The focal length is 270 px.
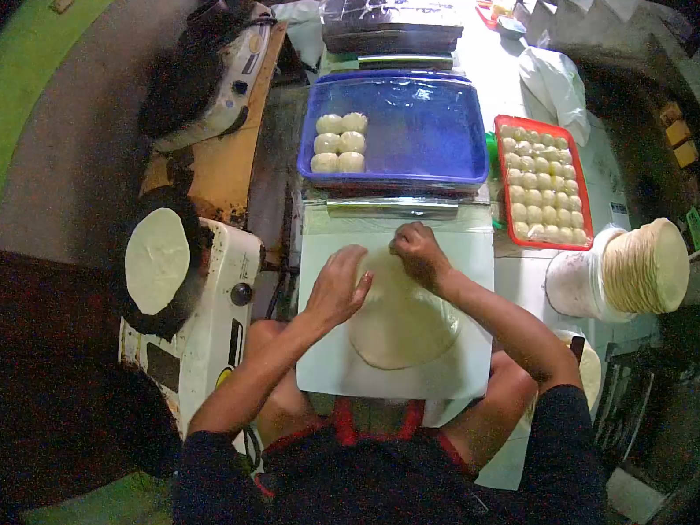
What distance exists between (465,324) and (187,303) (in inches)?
22.52

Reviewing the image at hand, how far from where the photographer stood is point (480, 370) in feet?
1.50

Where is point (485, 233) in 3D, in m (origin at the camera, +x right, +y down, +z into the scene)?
(0.273, -0.059, 0.497)

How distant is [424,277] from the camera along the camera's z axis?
44.6 centimetres

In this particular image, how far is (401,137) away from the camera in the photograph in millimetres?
478

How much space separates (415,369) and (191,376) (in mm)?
459

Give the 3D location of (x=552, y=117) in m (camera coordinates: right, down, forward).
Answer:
(0.987, -0.707, 0.899)

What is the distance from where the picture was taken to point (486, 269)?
0.49 m

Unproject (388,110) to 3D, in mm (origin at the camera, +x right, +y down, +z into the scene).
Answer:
(79, -307, 483)

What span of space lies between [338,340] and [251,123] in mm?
607

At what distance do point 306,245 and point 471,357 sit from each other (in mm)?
399

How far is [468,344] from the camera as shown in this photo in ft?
1.56

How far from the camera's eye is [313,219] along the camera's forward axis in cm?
54.9

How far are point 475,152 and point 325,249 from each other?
1.158 feet

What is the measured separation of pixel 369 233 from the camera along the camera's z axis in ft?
1.77

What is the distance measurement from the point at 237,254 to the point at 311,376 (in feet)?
0.95

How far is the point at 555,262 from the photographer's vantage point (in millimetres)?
827

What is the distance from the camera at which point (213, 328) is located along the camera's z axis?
49.1 centimetres
